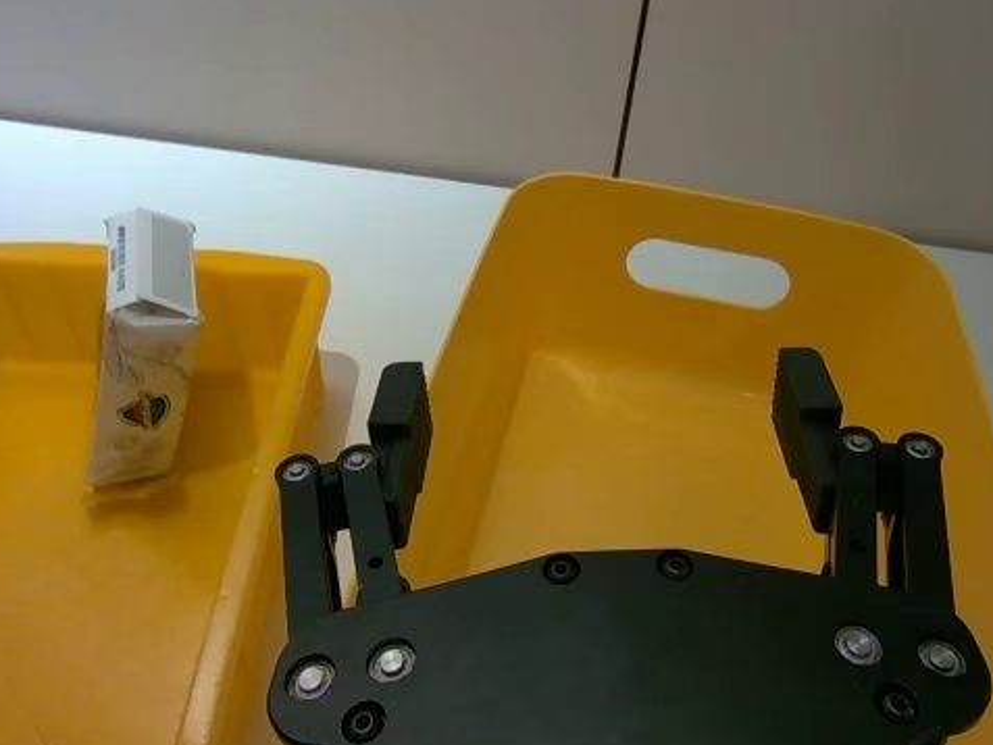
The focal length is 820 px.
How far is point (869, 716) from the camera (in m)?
0.094
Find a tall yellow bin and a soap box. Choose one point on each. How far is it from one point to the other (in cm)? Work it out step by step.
Tall yellow bin: pixel (600, 404), depth ≈ 43.4 cm
Soap box: pixel (153, 317), depth ≈ 31.3 cm
Gap across the image ≈ 18.5 cm
Depth gap = 43.4 - 31.3 = 12.1 cm
Straight-line distance = √(gap across the image² + depth gap²) = √(18.5² + 12.1²) = 22.1 cm
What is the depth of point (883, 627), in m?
0.105
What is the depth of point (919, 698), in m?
0.096
